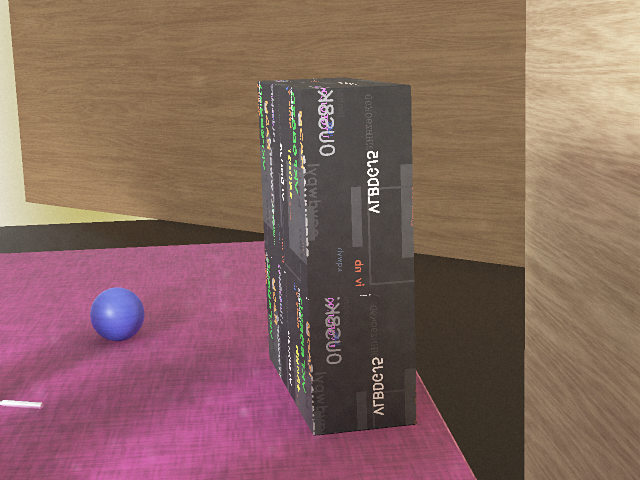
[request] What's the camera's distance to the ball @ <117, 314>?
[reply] Its depth is about 758 millimeters.
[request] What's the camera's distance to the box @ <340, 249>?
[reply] Its depth is about 561 millimeters.
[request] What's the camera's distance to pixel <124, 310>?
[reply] Its depth is about 759 millimeters.
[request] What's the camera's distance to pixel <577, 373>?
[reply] Its depth is about 1020 millimeters.
